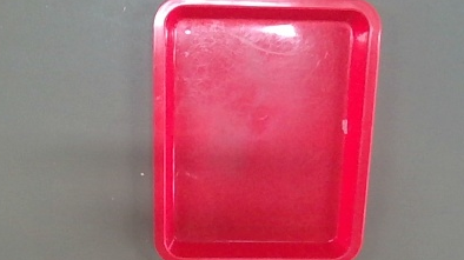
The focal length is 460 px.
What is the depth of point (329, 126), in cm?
57.5
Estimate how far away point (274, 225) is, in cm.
60.0
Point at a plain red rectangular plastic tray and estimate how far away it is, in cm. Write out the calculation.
Pixel: (262, 131)
Endpoints: (154, 131), (373, 131)
Apparent size = 373 - 154 = 219 px
Physical size ≈ 26.5 cm
Distance = focal length · physical size / apparent size = 460 · 26.5 / 219 = 55.7 cm
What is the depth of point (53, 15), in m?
0.545
